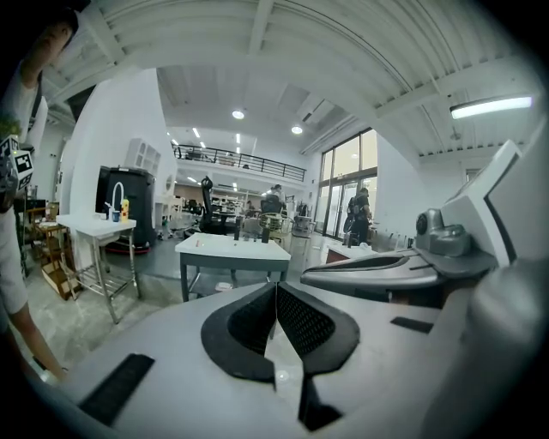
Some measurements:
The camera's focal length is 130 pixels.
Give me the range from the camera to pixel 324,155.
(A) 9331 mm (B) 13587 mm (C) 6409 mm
(C)
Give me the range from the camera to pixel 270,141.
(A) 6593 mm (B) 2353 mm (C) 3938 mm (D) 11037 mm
(A)
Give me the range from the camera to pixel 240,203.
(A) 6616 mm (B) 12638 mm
(A)
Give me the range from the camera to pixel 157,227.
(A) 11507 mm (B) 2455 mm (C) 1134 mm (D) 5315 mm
(B)
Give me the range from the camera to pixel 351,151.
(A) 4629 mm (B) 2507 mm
(A)
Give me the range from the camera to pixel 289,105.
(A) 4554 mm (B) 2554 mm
(A)
